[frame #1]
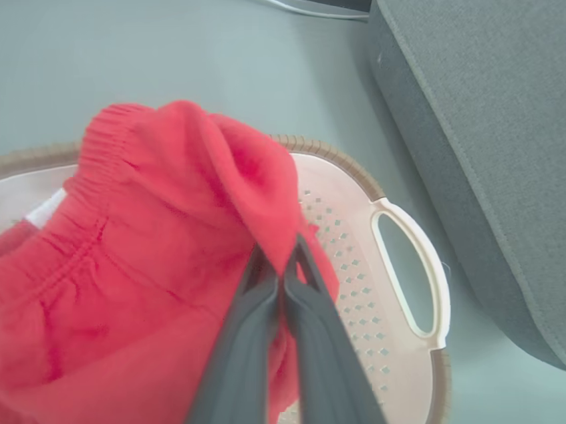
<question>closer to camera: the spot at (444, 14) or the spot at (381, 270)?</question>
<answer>the spot at (381, 270)</answer>
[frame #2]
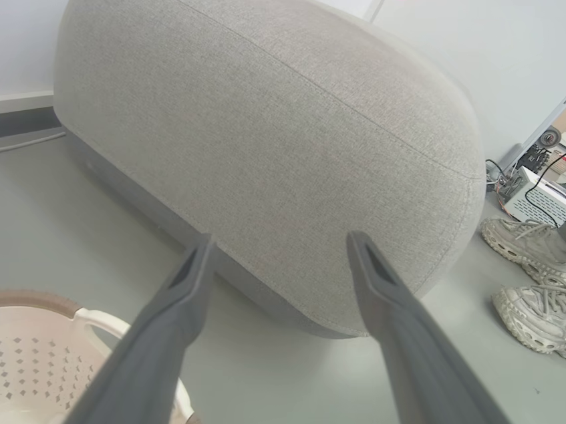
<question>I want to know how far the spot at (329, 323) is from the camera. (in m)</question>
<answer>0.365 metres</answer>
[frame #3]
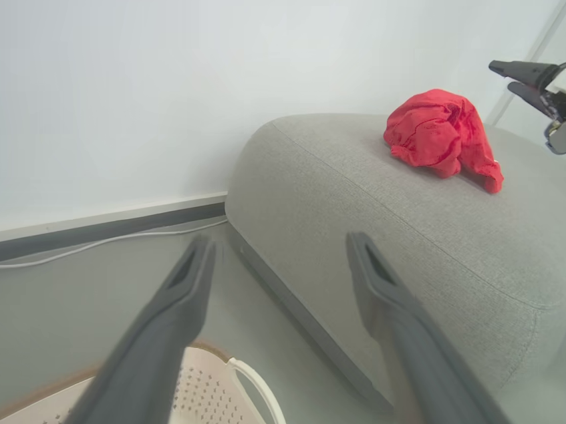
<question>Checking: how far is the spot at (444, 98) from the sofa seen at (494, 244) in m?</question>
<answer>0.218 metres</answer>
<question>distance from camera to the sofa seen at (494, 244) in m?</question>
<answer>0.384 metres</answer>
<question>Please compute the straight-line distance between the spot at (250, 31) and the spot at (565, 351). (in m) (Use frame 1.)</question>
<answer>0.564 metres</answer>
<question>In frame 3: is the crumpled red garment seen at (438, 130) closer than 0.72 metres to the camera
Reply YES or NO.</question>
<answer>YES</answer>
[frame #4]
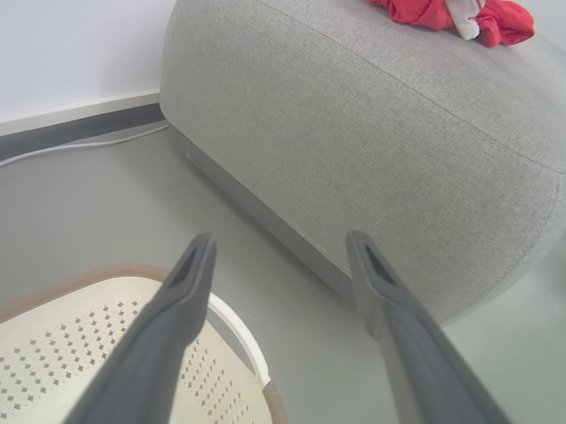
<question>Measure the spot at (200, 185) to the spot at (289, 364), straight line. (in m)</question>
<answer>0.348 metres</answer>
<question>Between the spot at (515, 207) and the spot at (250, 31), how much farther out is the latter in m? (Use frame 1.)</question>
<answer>0.165 metres</answer>
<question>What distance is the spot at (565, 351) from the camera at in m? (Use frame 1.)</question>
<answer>0.313 metres</answer>
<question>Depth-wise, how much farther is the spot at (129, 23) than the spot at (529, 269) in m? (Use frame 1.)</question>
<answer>0.087 metres</answer>
